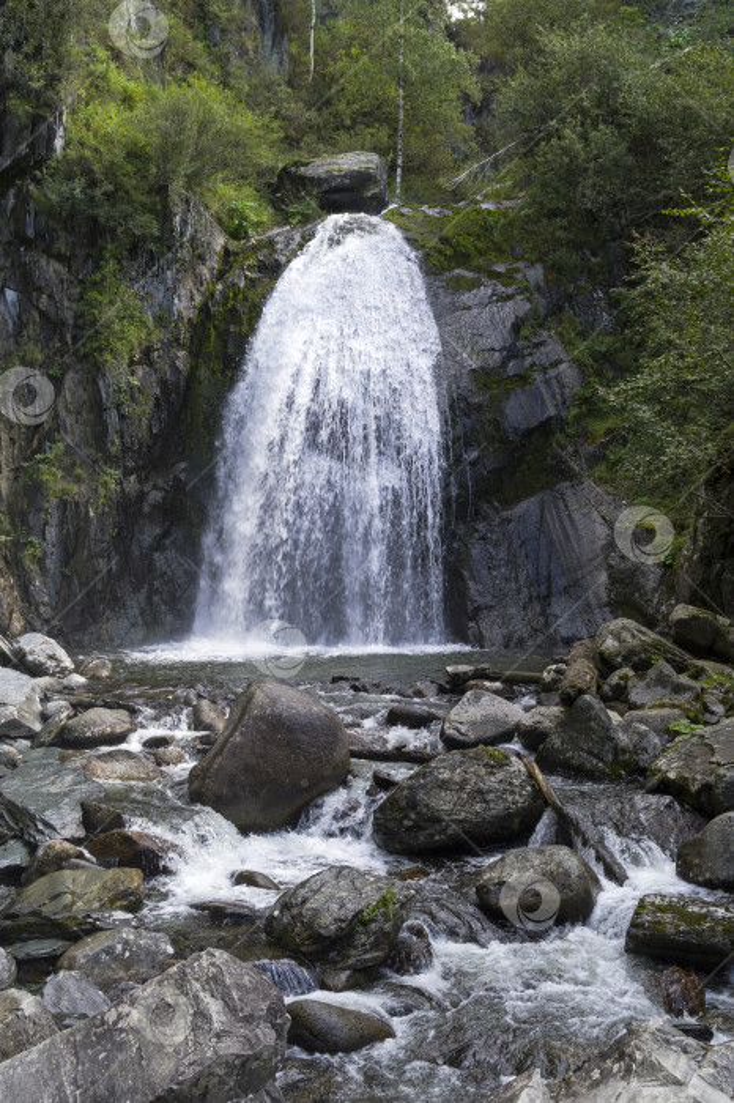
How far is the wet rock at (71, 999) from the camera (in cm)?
404.3
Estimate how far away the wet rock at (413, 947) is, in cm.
483.2
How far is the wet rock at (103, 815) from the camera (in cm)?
643.0
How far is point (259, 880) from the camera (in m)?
5.855
